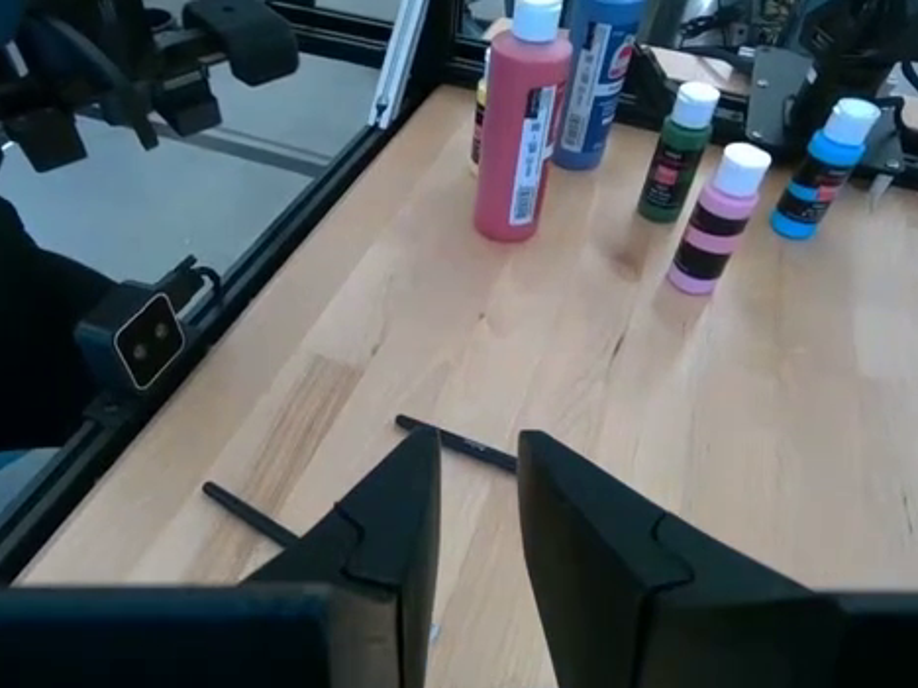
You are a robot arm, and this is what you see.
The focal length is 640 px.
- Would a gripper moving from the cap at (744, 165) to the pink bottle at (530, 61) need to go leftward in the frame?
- yes
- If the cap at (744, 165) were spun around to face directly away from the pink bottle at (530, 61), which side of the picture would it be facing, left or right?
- right
